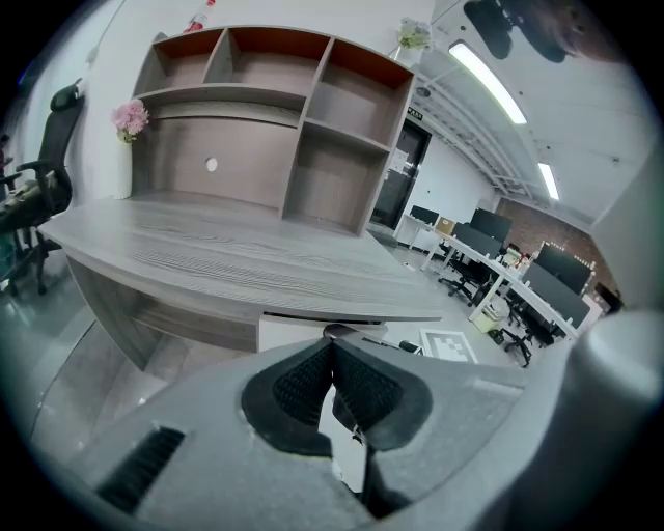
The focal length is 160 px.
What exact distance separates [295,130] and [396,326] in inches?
57.75

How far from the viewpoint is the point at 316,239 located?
14.42 inches

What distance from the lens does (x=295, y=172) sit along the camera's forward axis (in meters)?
0.478

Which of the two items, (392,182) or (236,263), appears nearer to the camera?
(236,263)

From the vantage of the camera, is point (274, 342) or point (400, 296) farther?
point (400, 296)

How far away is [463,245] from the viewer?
1.882 metres

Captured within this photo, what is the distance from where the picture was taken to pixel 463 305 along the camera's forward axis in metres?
1.967

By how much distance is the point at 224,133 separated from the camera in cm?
37.1

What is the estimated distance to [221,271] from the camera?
0.174 meters

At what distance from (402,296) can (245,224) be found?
353 mm

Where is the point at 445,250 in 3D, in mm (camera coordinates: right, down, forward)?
(2710, -227, 3279)

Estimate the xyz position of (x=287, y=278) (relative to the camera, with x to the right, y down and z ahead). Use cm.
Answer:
(-6.0, 2.5, 20.7)

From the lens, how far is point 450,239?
211.4 centimetres

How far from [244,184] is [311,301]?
0.507 m

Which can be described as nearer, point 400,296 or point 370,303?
point 370,303

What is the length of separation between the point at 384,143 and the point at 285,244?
434 millimetres

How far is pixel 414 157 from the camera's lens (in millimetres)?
2855

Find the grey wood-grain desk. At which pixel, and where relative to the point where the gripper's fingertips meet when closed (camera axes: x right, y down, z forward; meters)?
(228,266), offset (-0.146, -0.045, 0.078)
